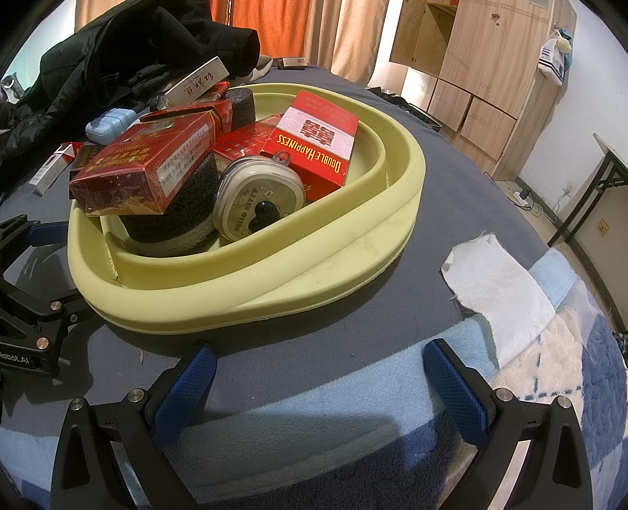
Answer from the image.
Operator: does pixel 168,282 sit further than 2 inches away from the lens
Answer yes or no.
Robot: yes
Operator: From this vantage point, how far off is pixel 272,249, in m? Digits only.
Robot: 0.108
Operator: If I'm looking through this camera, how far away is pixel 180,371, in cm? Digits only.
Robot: 7.6
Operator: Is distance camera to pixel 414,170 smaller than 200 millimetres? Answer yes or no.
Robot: yes
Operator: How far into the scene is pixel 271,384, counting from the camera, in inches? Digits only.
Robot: 3.9
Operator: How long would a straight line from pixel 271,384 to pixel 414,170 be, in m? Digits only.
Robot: 0.141
